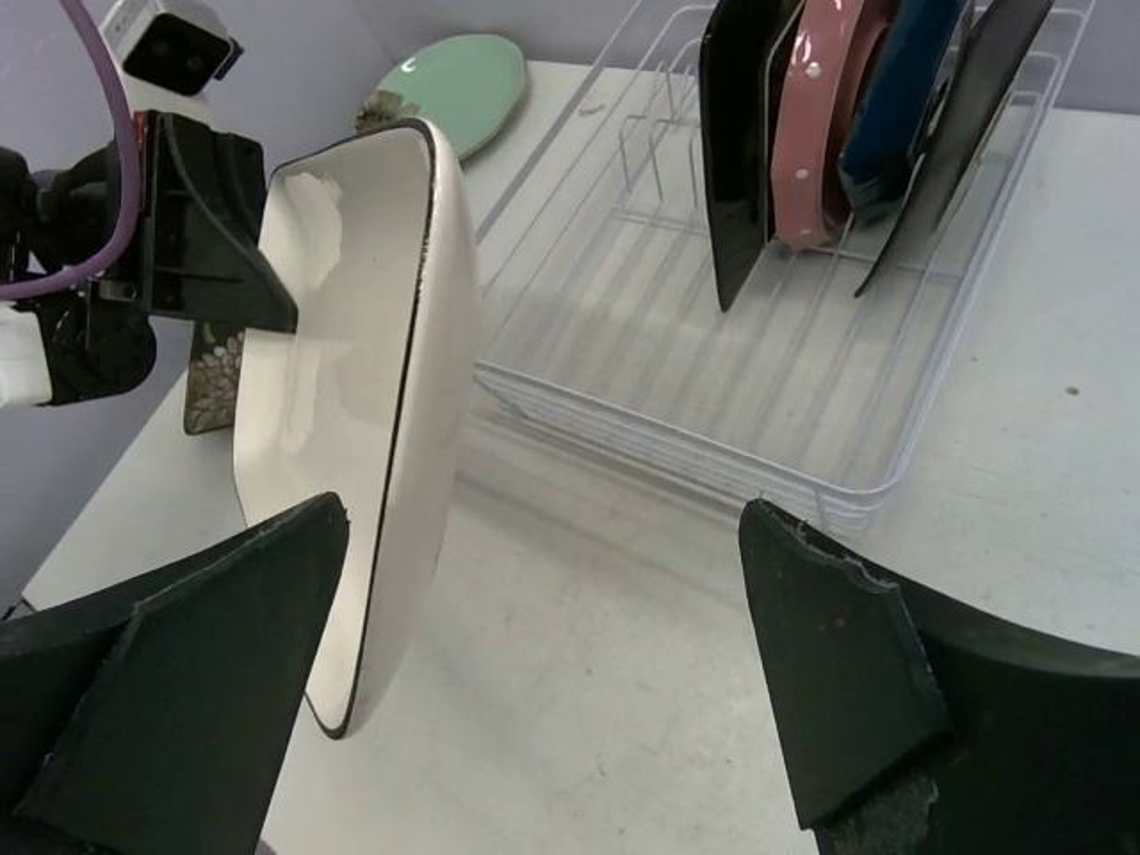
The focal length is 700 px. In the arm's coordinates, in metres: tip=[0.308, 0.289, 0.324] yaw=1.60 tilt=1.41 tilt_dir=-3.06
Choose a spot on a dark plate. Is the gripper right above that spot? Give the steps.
Dark plate: pixel (1000, 43)
Going straight down, the gripper lands at: (738, 714)
Error right in the image: about 0.177 m
Error up in the image: about 0.259 m
Image right, in the arm's axes = (cos(yaw), sin(yaw)) = (cos(1.60), sin(1.60)) = (-0.029, 1.000)
Image up, in the arm's axes = (-sin(yaw), cos(yaw)) = (-1.000, -0.029)
Move = error right * image right + error up * image up = 0.177 * (-0.029, 1.000) + 0.259 * (-1.000, -0.029) = (-0.264, 0.169) m
Goal = tip + move = (0.308, 0.289) + (-0.264, 0.169) = (0.044, 0.458) m
Distance to move = sqrt((-0.264)^2 + 0.169^2) = 0.313 m
Lined up (within 0.02 m)? 0.313 >= 0.02, so no
